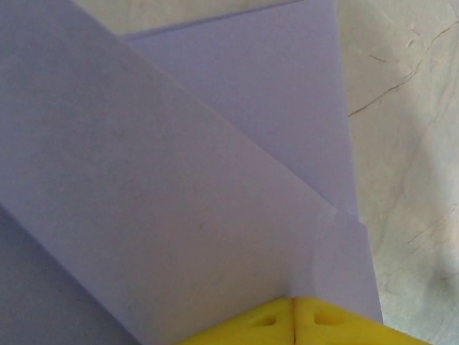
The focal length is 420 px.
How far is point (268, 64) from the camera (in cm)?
7.9
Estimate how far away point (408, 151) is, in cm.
11.9
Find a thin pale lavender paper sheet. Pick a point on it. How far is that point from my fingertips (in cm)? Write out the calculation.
Where the fingertips would meet: at (293, 321), depth: about 9.3 cm
Thin pale lavender paper sheet: at (169, 214), depth: about 7.0 cm
Ahead = object depth - fingertip depth = 7.0 - 9.3 = -2.3 cm
Right of the fingertips: about -2.1 cm
Down from the fingertips: about -2.6 cm
Total distance = sqrt(ahead^2 + right^2 + down^2) = sqrt((-2.3)^2 + (-2.1)^2 + (-2.6)^2) = 4.1 cm
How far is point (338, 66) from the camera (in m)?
0.093
